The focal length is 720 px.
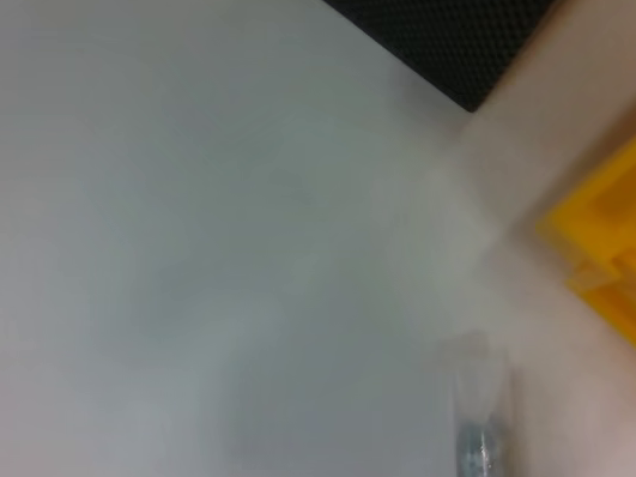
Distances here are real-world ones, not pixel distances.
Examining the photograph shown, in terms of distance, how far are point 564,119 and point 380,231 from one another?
0.059m

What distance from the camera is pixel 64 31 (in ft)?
0.675

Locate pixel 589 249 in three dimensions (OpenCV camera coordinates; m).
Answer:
(0.049, 0.002, 0.133)

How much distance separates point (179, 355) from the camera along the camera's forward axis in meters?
0.197

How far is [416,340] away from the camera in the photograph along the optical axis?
0.641ft

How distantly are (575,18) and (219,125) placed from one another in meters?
0.102

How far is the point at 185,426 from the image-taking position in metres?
0.195

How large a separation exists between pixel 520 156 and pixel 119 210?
0.365ft

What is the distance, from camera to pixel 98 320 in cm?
19.8

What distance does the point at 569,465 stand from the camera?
191 millimetres

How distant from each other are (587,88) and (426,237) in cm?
6.0

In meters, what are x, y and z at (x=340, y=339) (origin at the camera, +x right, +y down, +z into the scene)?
(0.006, 0.027, 0.196)

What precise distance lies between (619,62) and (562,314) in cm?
7.1

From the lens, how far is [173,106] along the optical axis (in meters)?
0.203

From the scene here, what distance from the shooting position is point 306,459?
193 millimetres

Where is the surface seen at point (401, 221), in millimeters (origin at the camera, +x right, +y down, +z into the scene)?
(23, -5, 198)

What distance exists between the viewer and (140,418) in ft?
0.641

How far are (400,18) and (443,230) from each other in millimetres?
57
